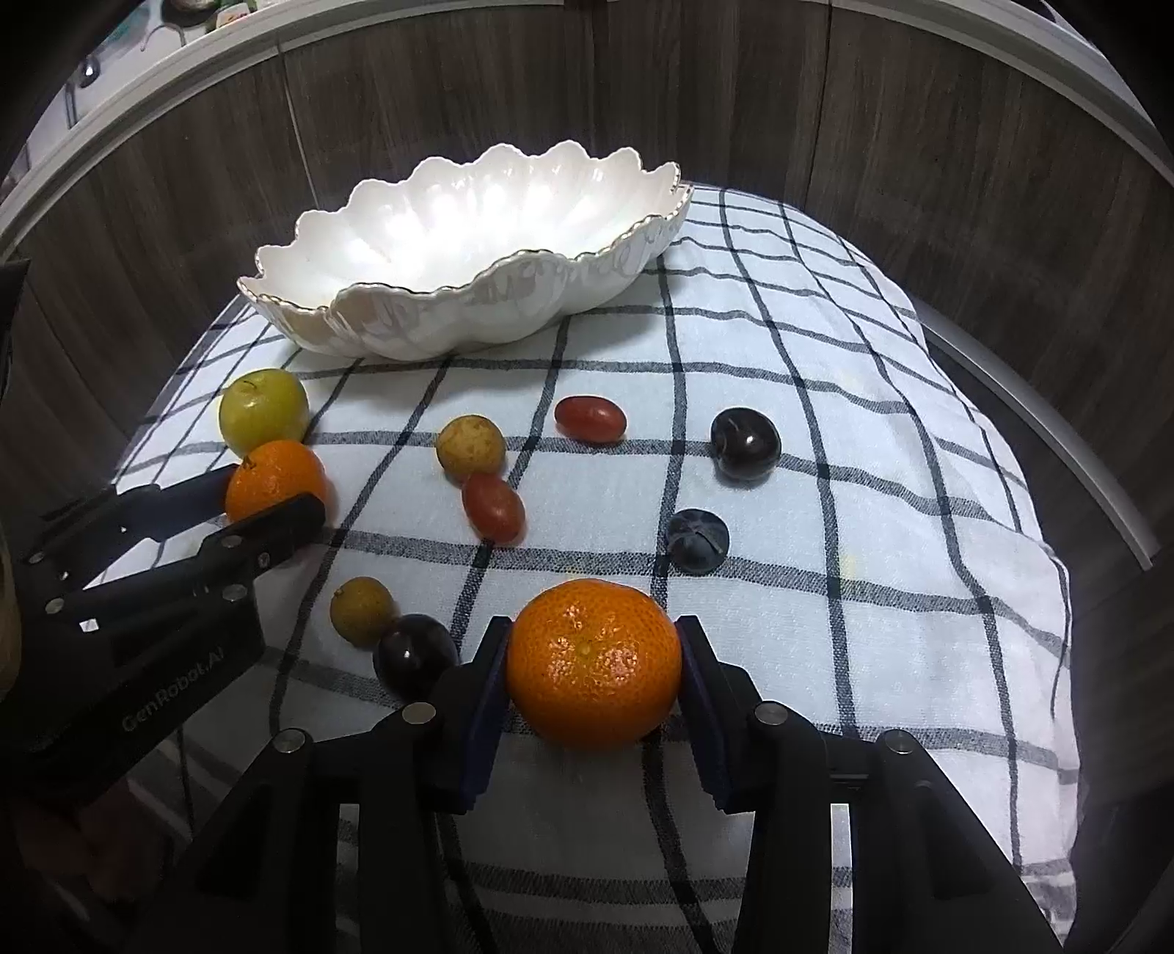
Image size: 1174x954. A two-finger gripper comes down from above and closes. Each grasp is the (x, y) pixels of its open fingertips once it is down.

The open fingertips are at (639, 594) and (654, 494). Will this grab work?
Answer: No

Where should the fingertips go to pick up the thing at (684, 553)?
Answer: [[633, 528], [756, 562]]

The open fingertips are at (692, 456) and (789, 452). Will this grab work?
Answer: Yes

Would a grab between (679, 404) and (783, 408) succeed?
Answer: No

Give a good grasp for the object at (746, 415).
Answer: [[679, 436], [802, 477]]

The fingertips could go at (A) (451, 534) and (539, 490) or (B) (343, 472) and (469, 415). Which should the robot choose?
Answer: A

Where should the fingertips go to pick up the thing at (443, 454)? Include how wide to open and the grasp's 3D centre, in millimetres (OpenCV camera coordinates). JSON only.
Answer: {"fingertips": [[412, 513], [555, 443]], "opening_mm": 61, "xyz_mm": [-40, -12, 167]}

